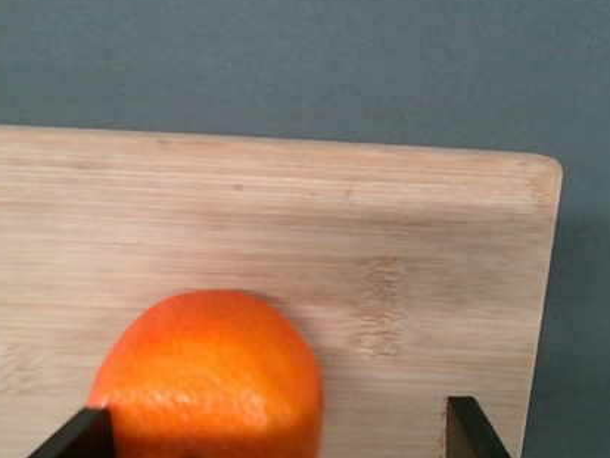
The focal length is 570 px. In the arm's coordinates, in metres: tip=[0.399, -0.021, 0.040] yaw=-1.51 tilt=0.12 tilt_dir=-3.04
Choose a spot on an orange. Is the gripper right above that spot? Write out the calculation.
Orange: pixel (211, 389)
Spot straight below the gripper: (282, 435)
Gap right in the image ≈ -0.018 m
Gap up in the image ≈ 0.022 m
Image right, in the arm's axes = (cos(yaw), sin(yaw)) = (cos(-1.51), sin(-1.51)) = (0.061, -0.998)
Image up, in the arm's axes = (-sin(yaw), cos(yaw)) = (0.998, 0.061)
Move = gap right × image right + gap up × image up = -0.018 × (0.061, -0.998) + 0.022 × (0.998, 0.061) = (0.021, 0.019) m
Goal = tip + move = (0.399, -0.021) + (0.021, 0.019) = (0.420, -0.002) m
Length of the move = √(0.021² + 0.019²) = 0.028 m
Lined up (within 0.02 m)? 0.028 ≥ 0.02, so no
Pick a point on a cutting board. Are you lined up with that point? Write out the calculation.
Cutting board: pixel (5, 249)
Spot straight below the gripper: (282, 435)
Gap right in the image ≈ -0.092 m
Gap up in the image ≈ 0.050 m
Image right, in the arm's axes = (cos(yaw), sin(yaw)) = (cos(-1.51), sin(-1.51)) = (0.061, -0.998)
Image up, in the arm's axes = (-sin(yaw), cos(yaw)) = (0.998, 0.061)
Move = gap right × image right + gap up × image up = -0.092 × (0.061, -0.998) + 0.050 × (0.998, 0.061) = (0.044, 0.095) m
Goal = tip + move = (0.399, -0.021) + (0.044, 0.095) = (0.443, 0.074) m
Length of the move = √(0.044² + 0.095²) = 0.105 m
Lined up (within 0.02 m)? 0.105 ≥ 0.02, so no
